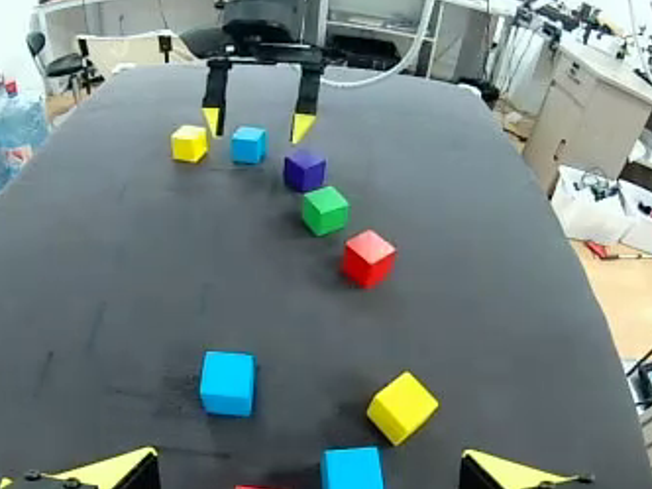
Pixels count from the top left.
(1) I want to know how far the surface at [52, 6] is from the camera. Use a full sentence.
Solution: The distance between the lens and the surface at [52, 6] is 203.5 cm.
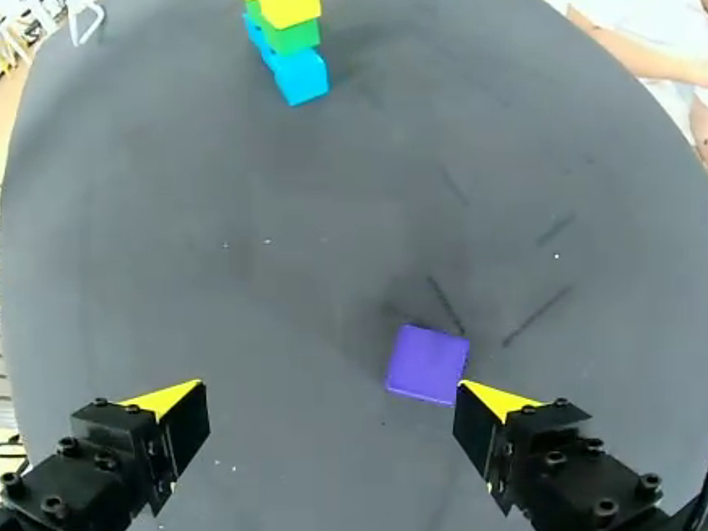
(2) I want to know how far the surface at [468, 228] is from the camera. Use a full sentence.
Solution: The distance between the lens and the surface at [468, 228] is 18.9 cm.
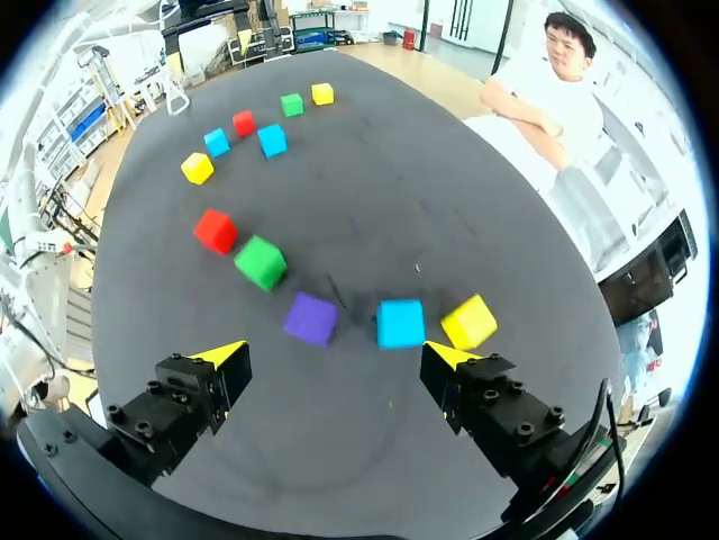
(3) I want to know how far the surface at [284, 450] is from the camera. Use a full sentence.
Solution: The distance between the lens and the surface at [284, 450] is 14.2 cm.
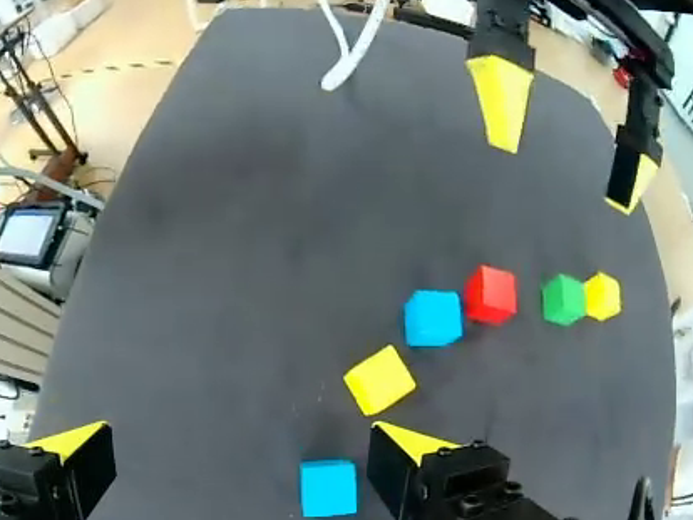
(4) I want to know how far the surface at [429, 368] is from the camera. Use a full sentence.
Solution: The distance between the lens and the surface at [429, 368] is 23.6 cm.
